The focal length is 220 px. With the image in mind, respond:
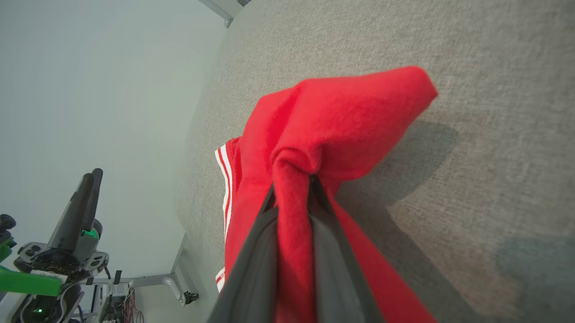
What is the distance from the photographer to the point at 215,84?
393 millimetres

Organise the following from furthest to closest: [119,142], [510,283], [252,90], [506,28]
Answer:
[119,142], [252,90], [506,28], [510,283]

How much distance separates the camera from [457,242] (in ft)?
0.34

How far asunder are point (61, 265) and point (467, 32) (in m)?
0.39

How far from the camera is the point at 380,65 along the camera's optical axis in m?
0.16

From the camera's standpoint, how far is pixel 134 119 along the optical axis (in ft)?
2.44

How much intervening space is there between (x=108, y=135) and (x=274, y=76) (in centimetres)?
68.6

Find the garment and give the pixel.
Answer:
[341, 116]

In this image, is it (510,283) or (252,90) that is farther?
(252,90)

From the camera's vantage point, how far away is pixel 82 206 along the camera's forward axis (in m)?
0.23

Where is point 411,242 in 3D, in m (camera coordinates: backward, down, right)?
(-0.117, 0.044, 0.066)

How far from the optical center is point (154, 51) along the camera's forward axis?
0.73 meters

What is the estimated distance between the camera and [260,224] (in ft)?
0.24

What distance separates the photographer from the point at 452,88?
0.392 feet

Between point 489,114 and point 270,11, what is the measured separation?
302 millimetres

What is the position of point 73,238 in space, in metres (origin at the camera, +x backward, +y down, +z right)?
(-0.221, 0.082, -0.225)

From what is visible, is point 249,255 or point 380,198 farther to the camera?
point 380,198

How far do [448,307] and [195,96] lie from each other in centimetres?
91.1
